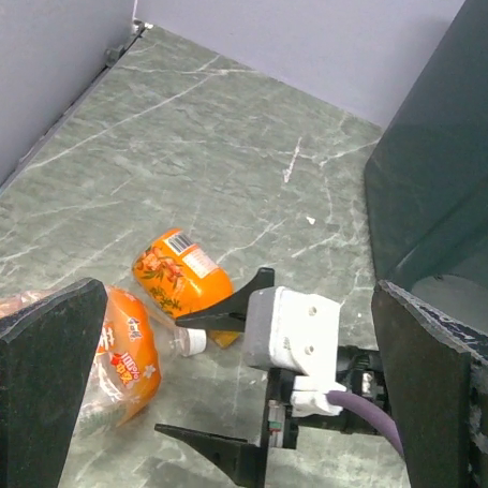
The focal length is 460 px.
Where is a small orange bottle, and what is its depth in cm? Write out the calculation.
Position in the image: (186, 283)
Opposite edges: (156, 304), (205, 254)
Span in pixels = √((205 − 156)² + (304 − 254)²) = 70 px
Actual span ≈ 6.4 cm
Depth = focal length × actual span ÷ span in pixels = 460 × 6.4 ÷ 70 = 42.1 cm
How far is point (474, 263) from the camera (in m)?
0.426
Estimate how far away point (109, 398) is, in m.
0.332
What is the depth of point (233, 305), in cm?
33.5
